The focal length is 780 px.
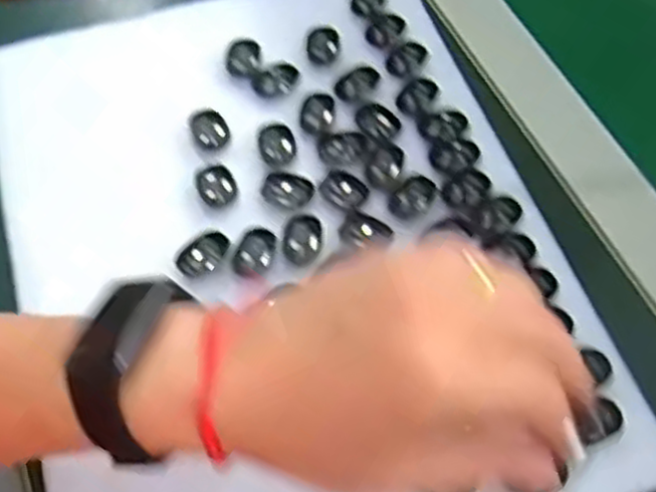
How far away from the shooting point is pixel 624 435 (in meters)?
0.34

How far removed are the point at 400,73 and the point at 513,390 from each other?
0.25m

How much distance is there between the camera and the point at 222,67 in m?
0.44

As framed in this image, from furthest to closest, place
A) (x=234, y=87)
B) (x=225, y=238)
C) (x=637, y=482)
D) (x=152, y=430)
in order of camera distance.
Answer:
(x=234, y=87) > (x=225, y=238) > (x=637, y=482) > (x=152, y=430)

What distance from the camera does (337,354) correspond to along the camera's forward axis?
235 mm

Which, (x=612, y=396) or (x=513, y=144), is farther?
(x=513, y=144)

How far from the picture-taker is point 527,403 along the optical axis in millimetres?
244

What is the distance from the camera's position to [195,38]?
0.45 meters

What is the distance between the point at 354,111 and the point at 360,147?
25 mm

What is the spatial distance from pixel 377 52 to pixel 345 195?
100mm

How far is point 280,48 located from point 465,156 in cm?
12.5

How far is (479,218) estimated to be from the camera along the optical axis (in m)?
0.39

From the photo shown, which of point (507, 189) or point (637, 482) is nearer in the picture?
point (637, 482)

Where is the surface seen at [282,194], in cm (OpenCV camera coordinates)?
(-2.3, -2.7, 39.9)

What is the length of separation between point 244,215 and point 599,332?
179 mm

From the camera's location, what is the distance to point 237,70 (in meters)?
0.44

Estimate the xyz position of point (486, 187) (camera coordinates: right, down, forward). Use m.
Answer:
(0.082, -0.030, 0.404)

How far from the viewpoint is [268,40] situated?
450mm

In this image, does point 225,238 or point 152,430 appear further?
point 225,238

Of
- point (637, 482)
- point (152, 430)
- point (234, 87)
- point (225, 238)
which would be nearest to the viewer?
point (152, 430)

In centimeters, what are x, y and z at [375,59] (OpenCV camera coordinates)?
(2.7, -10.7, 44.7)

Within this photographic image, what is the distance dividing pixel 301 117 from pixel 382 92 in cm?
4.8

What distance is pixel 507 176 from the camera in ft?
1.34
